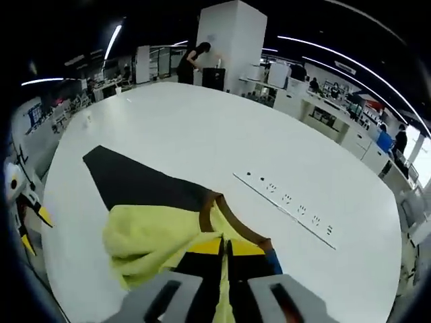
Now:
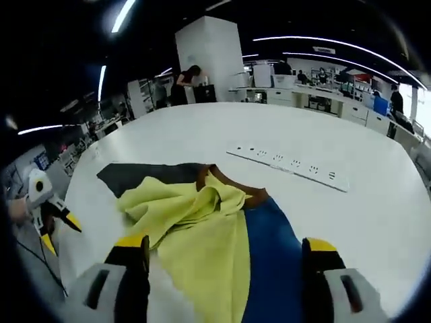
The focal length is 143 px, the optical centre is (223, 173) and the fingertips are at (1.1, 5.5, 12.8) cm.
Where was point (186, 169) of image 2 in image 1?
[188, 190]
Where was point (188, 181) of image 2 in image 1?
[189, 208]
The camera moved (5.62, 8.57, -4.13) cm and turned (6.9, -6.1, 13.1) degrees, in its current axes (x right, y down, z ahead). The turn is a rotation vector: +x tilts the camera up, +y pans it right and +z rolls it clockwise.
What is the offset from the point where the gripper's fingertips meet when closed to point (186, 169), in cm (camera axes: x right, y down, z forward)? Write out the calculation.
In image 1: (188, 190)
Lens distortion: small
With the camera's turn undone = (188, 190) rotated by (-6.9, 6.1, -13.1) degrees = (210, 213)
Disparity in y = 213 - 169 = 44 px
Pixels from centre = 213 - 173 = 40 px
Depth = (focal length * move down - pixels from centre * move ahead) / disparity = (143 * 8.57 - 40 * (-4.13)) / 44 = (1225.51 - (-165.2)) / 44 = 1390.71 / 44 = 31.6 cm
Right of the camera ≈ -8.3 cm
Down from the camera ≈ -0.9 cm
Offset = (right, down, depth) - fingertips = (-8.3, -0.9, 31.6) - (1.1, 5.5, 12.8) = (-9.4, -6.4, 18.8) cm
Would closing now pinch that exact spot? no
